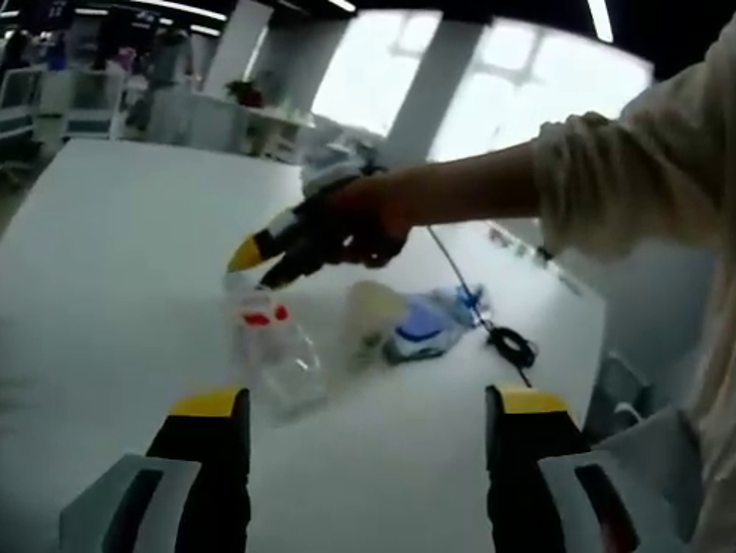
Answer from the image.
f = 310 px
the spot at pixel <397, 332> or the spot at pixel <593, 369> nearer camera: the spot at pixel <397, 332>
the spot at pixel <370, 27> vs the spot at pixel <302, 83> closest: the spot at pixel <370, 27>
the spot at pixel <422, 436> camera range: 30.1cm
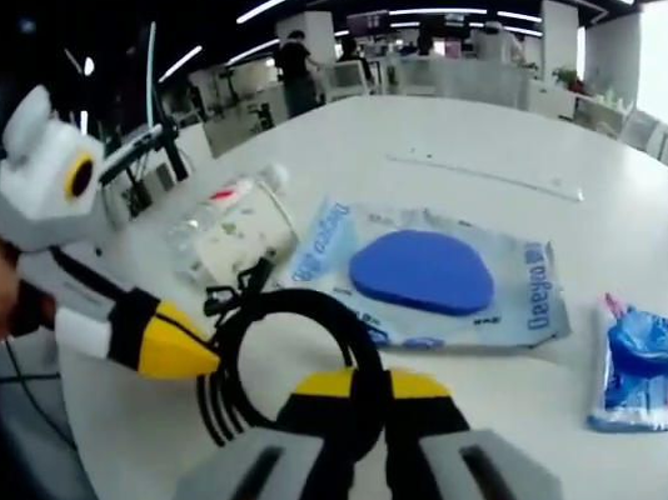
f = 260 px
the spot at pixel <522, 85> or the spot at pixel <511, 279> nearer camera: the spot at pixel <511, 279>
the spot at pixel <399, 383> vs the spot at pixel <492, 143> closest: the spot at pixel <399, 383>
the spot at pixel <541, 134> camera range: 41.7cm
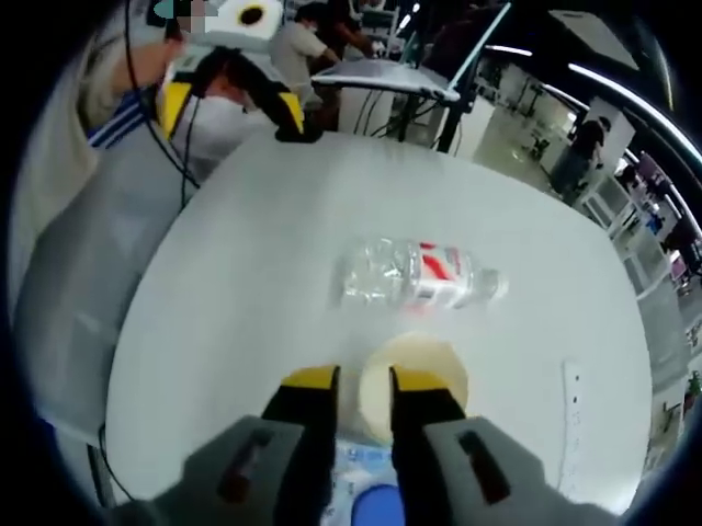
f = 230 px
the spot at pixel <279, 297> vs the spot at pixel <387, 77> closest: the spot at pixel <279, 297>
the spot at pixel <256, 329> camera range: 19.6cm
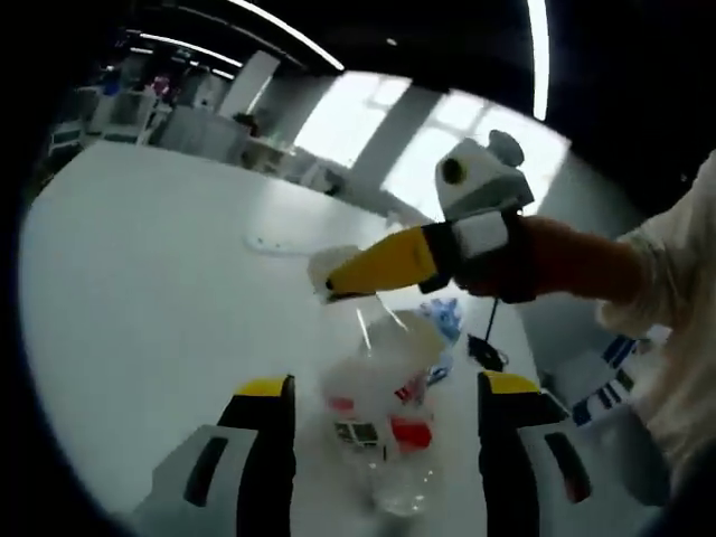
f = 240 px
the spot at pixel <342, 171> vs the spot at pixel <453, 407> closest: the spot at pixel <453, 407>
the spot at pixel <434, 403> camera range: 25.7cm
